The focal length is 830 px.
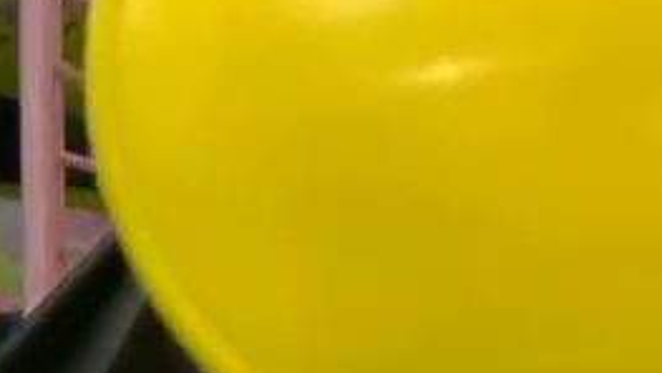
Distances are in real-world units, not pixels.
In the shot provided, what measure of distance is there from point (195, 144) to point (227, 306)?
0.011 metres

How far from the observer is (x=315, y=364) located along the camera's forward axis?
0.056 metres

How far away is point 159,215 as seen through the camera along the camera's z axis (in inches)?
2.30

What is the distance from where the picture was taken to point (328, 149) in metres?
0.062

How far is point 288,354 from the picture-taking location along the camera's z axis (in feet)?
0.185

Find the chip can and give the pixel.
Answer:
(575, 119)

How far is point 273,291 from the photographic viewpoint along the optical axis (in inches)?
2.28

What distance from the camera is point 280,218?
60 millimetres

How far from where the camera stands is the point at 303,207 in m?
0.060

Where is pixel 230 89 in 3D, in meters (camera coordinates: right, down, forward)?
(-0.007, -0.007, 0.061)

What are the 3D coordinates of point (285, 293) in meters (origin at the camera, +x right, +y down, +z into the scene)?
(-0.003, 0.007, 0.058)

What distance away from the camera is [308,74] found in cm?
6.2
